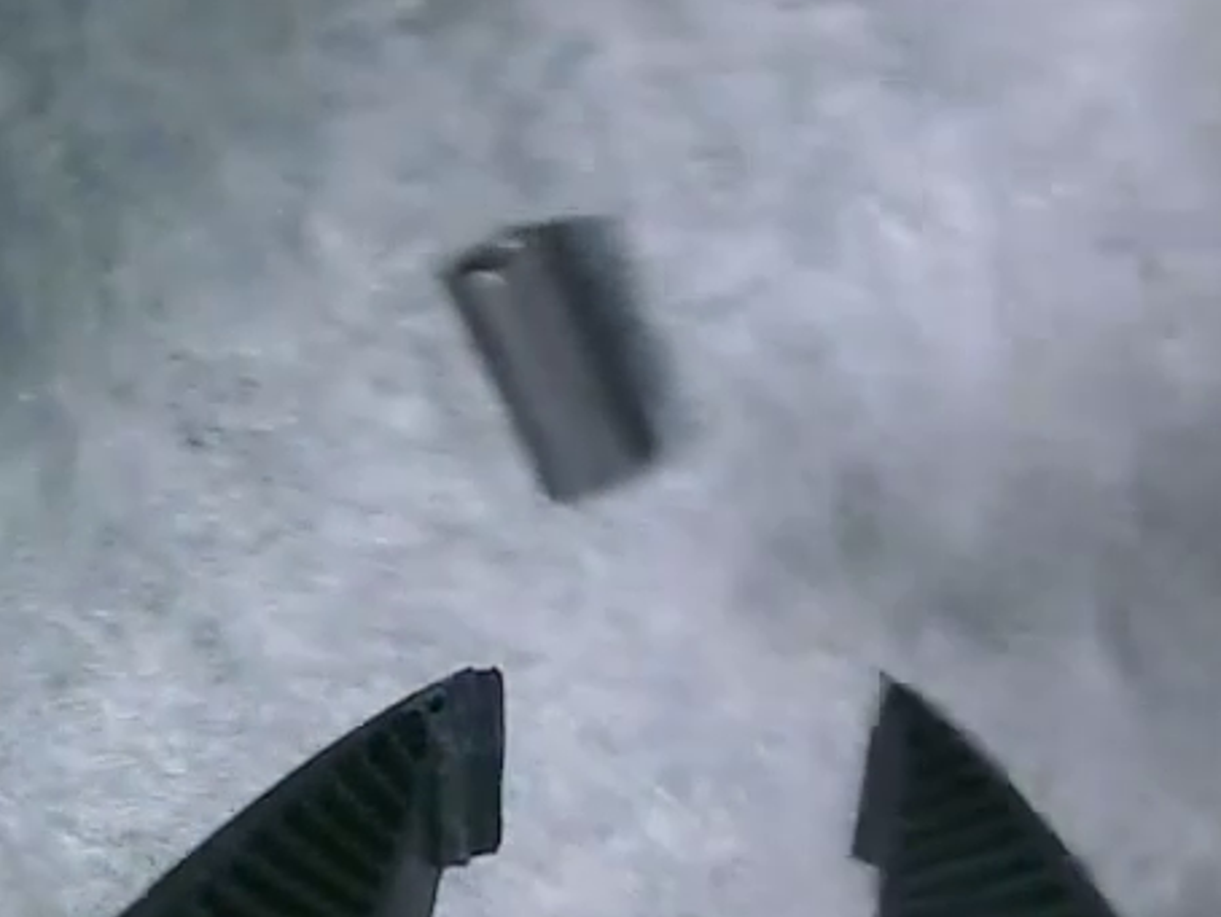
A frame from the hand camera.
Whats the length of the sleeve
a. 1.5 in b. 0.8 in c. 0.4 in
a

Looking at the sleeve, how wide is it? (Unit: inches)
0.9 in

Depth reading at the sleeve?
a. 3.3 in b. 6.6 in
b

